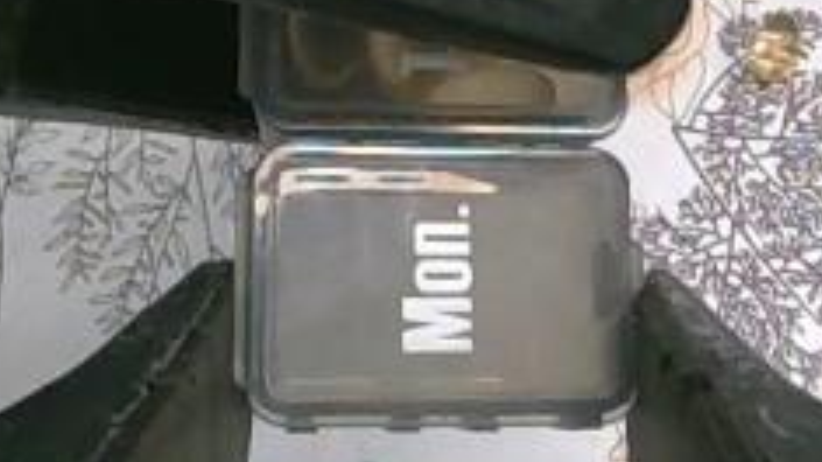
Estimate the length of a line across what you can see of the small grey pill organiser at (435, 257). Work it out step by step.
Actual span ~ 3.8 cm
Edges: (246, 220), (627, 220)
Span in the image = 627 - 246 = 381 px
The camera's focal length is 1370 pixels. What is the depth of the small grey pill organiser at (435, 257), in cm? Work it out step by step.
Depth = focal length * actual span / span in the image = 1370 * 3.8 / 381 = 13.7 cm
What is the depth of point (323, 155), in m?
0.137
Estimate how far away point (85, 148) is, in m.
0.295
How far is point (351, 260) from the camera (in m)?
0.134
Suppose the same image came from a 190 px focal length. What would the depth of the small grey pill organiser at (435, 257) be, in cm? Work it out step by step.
Depth = focal length * actual span / span in the image = 190 * 3.8 / 381 = 1.9 cm
